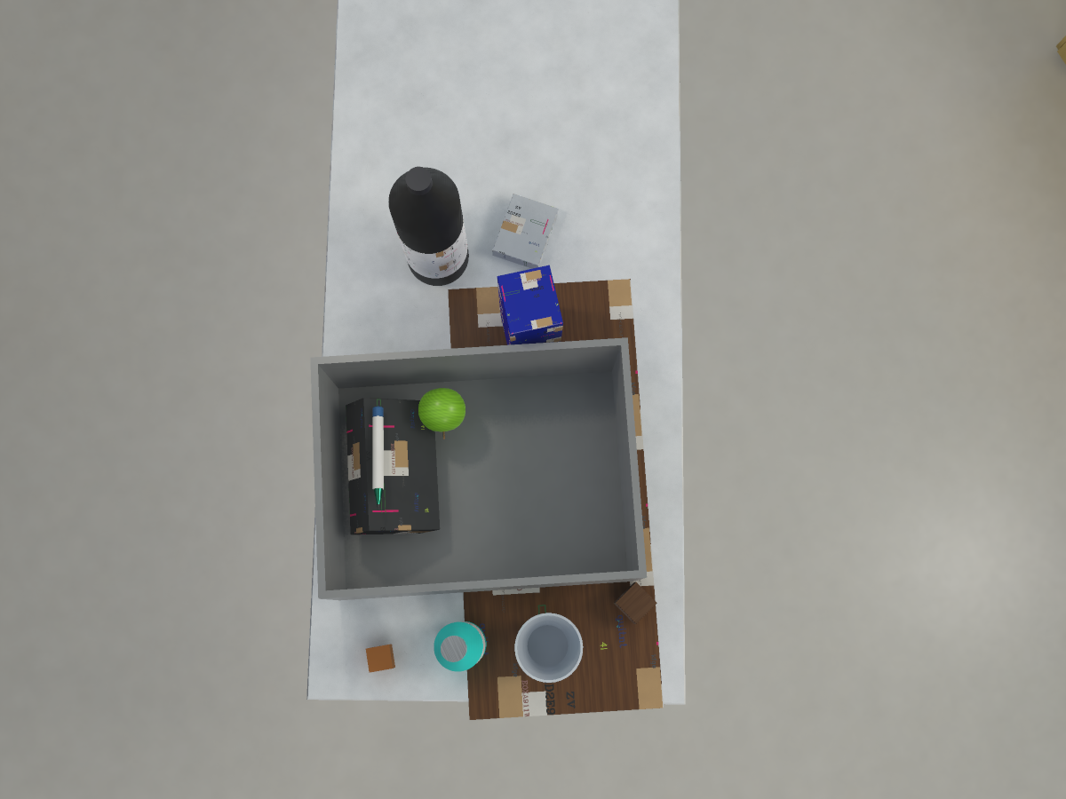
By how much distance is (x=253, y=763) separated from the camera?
7.875ft

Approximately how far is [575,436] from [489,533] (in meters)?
0.178

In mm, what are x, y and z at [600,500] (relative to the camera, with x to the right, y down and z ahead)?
(92, 138, 1659)

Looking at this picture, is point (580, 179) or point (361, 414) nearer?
point (361, 414)

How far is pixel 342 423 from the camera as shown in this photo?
1.676 metres

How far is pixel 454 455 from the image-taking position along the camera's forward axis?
5.474ft

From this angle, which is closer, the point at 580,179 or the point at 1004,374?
the point at 580,179

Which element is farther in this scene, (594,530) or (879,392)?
(879,392)

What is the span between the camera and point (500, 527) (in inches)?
65.02

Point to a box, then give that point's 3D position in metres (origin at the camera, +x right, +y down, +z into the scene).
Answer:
(401, 470), at (-0.173, 0.093, 1.589)

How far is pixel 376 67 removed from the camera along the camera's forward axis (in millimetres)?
1772

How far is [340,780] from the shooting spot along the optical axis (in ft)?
7.859

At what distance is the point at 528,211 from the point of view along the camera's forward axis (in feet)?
5.604

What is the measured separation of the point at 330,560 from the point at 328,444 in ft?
0.493

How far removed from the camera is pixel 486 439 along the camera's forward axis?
1.673 metres

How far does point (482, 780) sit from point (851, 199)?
56.62 inches

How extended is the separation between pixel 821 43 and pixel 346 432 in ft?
5.274

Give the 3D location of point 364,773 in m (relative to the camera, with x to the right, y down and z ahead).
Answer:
(-0.333, 0.741, 2.398)
